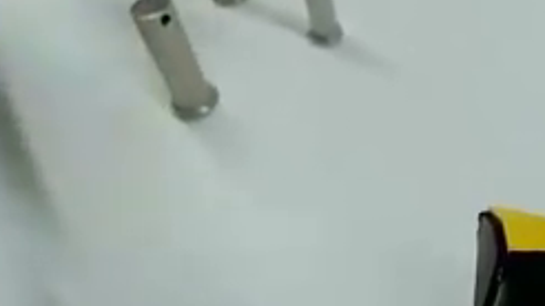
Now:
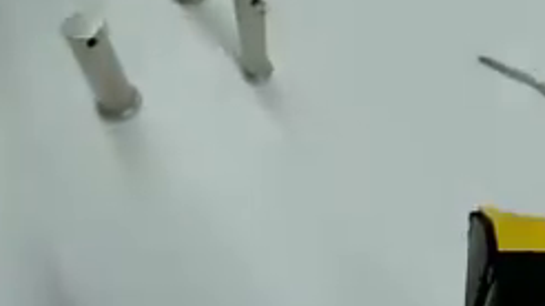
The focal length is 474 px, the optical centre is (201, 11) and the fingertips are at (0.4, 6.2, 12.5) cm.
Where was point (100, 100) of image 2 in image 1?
[176, 100]
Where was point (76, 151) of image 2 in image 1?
[169, 156]
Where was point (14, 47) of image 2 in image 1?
[80, 87]
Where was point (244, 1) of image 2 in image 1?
out of view
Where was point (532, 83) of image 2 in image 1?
out of view
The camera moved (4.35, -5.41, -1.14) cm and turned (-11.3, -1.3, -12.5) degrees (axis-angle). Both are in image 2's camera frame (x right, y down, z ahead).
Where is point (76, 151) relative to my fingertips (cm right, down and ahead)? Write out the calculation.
Match in image 1: (169, 156)
Lens distortion: small
Corrected for the turn = (169, 156) rotated by (11.3, 1.3, 12.5) degrees = (161, 50)
Parallax in y = 50 - 151 = -101 px
Pixels from centre = 50 - 11 = 39 px
Depth = (focal length × move down - pixels from centre × move ahead) / parallax = (474 × (-5.41) - 39 × (-1.14)) / (-101) = (-2564.34 - (-44.46)) / (-101) = -2519.88 / (-101) = 24.9 cm
Right of the camera ≈ -7.0 cm
Down from the camera ≈ 7.8 cm
From the fingertips = (right, down, depth) - fingertips = (-7.0, 7.8, 24.9) - (0.4, 6.2, 12.5) = (-7.4, 1.6, 12.4) cm
Between the fingers? no
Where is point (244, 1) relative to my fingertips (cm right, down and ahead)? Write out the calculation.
Match in image 1: out of view, so can't triangulate
Estimated depth ≈ 21.6 cm
Right of the camera = (x - centre x) × depth / focal length = (244 - 201) × 21.6 / 474 = 2.0 cm
Down from the camera = (y - centre y) × depth / focal length = (1 - 11) × 21.6 / 474 = -0.5 cm
From the fingertips = (right, down, depth) - fingertips = (2.0, -0.5, 21.6) - (0.4, 6.2, 12.5) = (1.6, -6.7, 9.1) cm
Between the fingers? no
